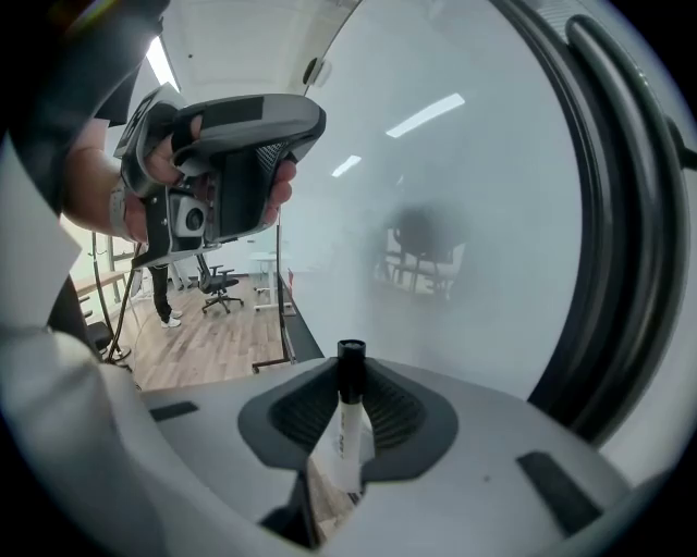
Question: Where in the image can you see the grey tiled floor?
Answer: grey tiled floor not visible

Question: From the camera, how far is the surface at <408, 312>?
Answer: 4.8 inches

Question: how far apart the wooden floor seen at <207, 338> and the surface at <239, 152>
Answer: 94.5 inches

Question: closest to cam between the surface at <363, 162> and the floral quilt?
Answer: not visible

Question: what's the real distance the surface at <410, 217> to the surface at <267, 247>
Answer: 167.0 inches

